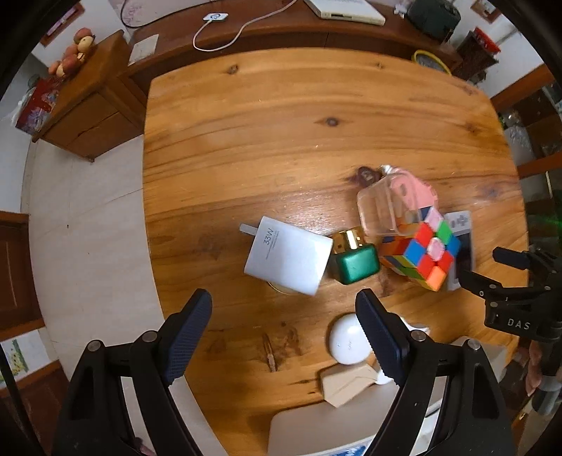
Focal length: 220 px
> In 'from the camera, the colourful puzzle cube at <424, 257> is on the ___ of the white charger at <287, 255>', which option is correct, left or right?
right
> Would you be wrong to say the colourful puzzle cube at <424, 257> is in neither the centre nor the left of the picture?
no
